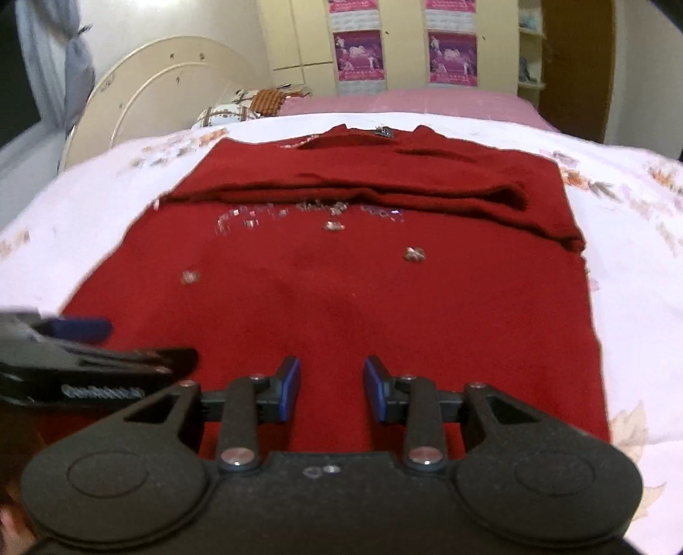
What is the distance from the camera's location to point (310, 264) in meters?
0.224

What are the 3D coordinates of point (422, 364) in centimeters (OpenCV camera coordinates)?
(4.6, 3.9, 16.0)

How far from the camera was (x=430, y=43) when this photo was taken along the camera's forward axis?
1.788 m

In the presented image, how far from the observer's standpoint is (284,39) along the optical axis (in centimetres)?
197.4

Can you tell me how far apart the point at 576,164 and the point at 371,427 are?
43.3 cm

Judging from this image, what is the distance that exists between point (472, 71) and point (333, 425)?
2.693 meters

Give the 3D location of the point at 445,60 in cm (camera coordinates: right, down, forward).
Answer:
(84.0, -177.7, 186.4)

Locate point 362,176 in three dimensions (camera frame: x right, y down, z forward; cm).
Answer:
(2.4, -10.7, 28.3)

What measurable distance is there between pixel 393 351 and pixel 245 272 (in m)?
0.123

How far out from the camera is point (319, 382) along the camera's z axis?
15.9cm

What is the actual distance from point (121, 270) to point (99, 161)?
636 millimetres

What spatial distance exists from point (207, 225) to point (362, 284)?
0.174m

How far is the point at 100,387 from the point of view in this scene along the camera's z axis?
0.369 feet

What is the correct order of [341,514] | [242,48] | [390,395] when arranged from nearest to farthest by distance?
[341,514]
[390,395]
[242,48]

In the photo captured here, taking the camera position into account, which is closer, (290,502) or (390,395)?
(290,502)

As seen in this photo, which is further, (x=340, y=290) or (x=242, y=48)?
(x=242, y=48)

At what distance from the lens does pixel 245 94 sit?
5.686 ft

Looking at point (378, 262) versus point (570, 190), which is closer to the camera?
point (378, 262)

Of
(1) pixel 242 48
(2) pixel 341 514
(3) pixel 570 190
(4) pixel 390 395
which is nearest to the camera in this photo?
(2) pixel 341 514

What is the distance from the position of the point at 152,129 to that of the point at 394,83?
184.4 centimetres

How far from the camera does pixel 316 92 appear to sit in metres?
2.307

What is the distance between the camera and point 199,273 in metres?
0.235

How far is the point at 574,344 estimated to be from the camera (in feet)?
0.481
